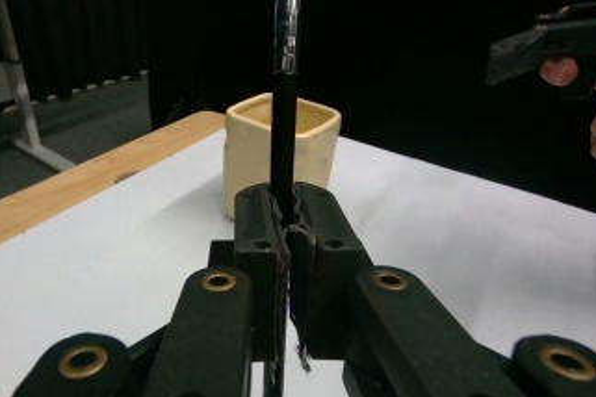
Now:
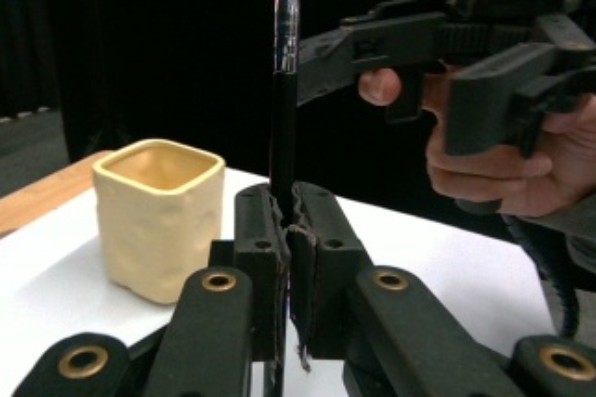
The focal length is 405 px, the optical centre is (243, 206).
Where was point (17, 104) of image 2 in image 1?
[103, 73]
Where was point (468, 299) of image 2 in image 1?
[568, 266]
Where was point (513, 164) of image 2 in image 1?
out of view
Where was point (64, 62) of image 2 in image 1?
[154, 31]
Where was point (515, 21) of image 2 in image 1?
out of view
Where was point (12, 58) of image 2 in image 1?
[101, 28]
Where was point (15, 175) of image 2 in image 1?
[101, 138]
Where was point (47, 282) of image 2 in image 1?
[173, 214]
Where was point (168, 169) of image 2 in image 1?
hidden
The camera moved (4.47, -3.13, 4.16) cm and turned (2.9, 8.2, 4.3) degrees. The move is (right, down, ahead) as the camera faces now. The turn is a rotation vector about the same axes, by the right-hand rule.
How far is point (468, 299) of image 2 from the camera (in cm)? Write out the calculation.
Match in image 1: (568, 266)
Lens distortion: small
Corrected for the turn = (568, 266) rotated by (-2.9, -8.2, -4.3) degrees = (488, 260)
Disparity in y = 260 - 299 = -39 px
Pixels from centre = 260 - 206 = 54 px
Depth = (focal length * move down - pixels from centre * move ahead) / disparity = (405 * (-3.13) - 54 * 4.16) / (-39) = (-1267.65 - 224.64) / (-39) = -1492.29 / (-39) = 38.3 cm
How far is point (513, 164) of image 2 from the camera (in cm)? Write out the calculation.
Match in image 1: out of view, so can't triangulate
Estimated depth: about 20.2 cm
